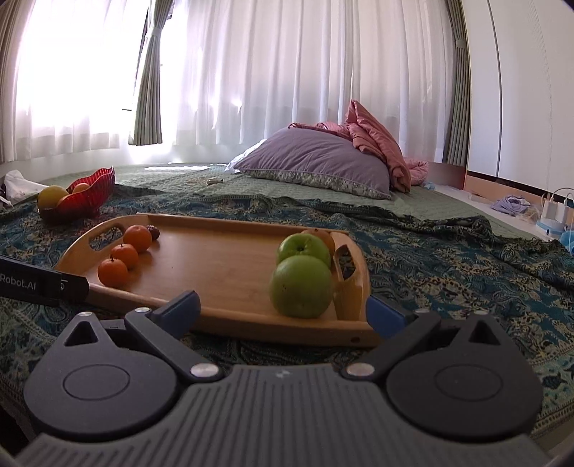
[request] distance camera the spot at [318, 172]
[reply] The depth is 1006 mm.
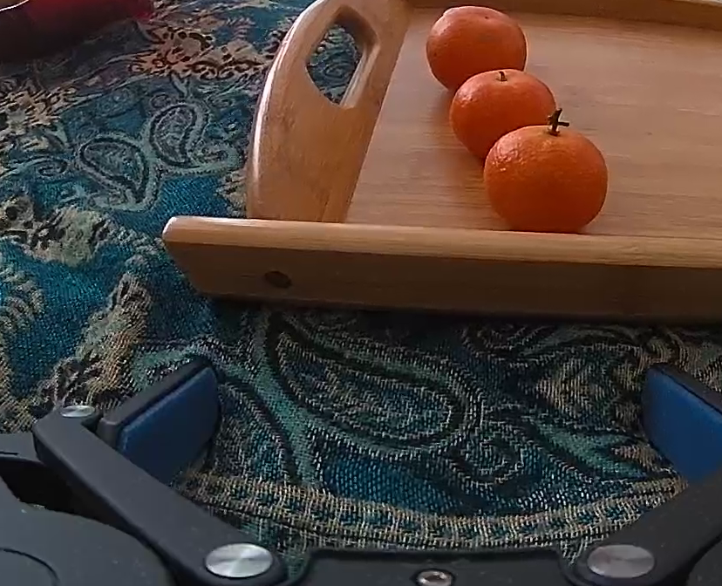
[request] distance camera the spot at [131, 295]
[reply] The depth is 178 mm.
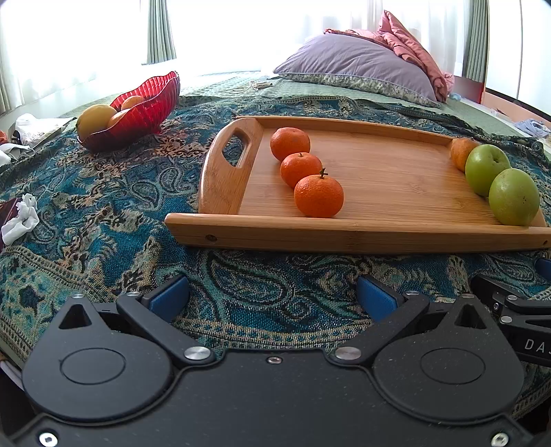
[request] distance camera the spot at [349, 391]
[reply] The depth is 45 mm.
